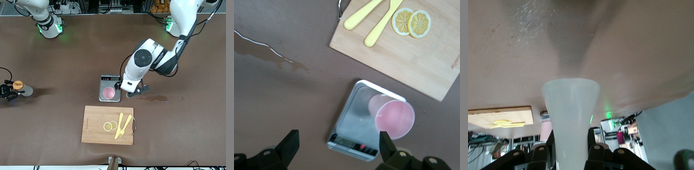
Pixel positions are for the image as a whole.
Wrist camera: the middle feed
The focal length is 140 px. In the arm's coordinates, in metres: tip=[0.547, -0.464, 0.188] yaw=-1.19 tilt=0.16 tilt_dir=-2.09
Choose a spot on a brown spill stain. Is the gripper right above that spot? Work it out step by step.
Brown spill stain: pixel (255, 46)
Going straight down, the gripper lands at: (336, 94)
Gap right in the picture ≈ -0.179 m
Gap up in the picture ≈ 0.122 m
Picture right, in the arm's axes = (cos(yaw), sin(yaw)) = (cos(-1.19), sin(-1.19)) = (0.372, -0.928)
Picture up, in the arm's axes = (-sin(yaw), cos(yaw)) = (0.928, 0.372)
Move = gap right × picture right + gap up × picture up = -0.179 × (0.372, -0.928) + 0.122 × (0.928, 0.372) = (0.047, 0.211) m
New position = tip + move = (0.547, -0.464) + (0.047, 0.211) = (0.594, -0.253) m
Distance to move = √(0.047² + 0.211²) = 0.216 m
Lined up (within 0.02 m)? 0.216 ≥ 0.02, so no
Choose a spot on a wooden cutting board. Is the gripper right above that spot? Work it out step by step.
Wooden cutting board: pixel (417, 67)
Going straight down, the gripper lands at: (336, 94)
Gap right in the picture ≈ 0.205 m
Gap up in the picture ≈ 0.066 m
Picture right, in the arm's axes = (cos(yaw), sin(yaw)) = (cos(-1.19), sin(-1.19)) = (0.372, -0.928)
Picture up, in the arm's axes = (-sin(yaw), cos(yaw)) = (0.928, 0.372)
Move = gap right × picture right + gap up × picture up = 0.205 × (0.372, -0.928) + 0.066 × (0.928, 0.372) = (0.138, -0.166) m
New position = tip + move = (0.547, -0.464) + (0.138, -0.166) = (0.685, -0.630) m
Distance to move = √(0.138² + (-0.166)²) = 0.216 m
Lined up (within 0.02 m)? 0.216 ≥ 0.02, so no
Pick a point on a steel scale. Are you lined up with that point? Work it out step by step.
Steel scale: pixel (354, 120)
Going straight down, the gripper lands at: (336, 94)
Gap right in the picture ≈ 0.041 m
Gap up in the picture ≈ -0.056 m
Picture right, in the arm's axes = (cos(yaw), sin(yaw)) = (cos(-1.19), sin(-1.19)) = (0.372, -0.928)
Picture up, in the arm's axes = (-sin(yaw), cos(yaw)) = (0.928, 0.372)
Move = gap right × picture right + gap up × picture up = 0.041 × (0.372, -0.928) + (-0.056) × (0.928, 0.372) = (-0.037, -0.059) m
New position = tip + move = (0.547, -0.464) + (-0.037, -0.059) = (0.510, -0.523) m
Distance to move = √((-0.037)² + (-0.059)²) = 0.070 m
Lined up (within 0.02 m)? 0.070 ≥ 0.02, so no
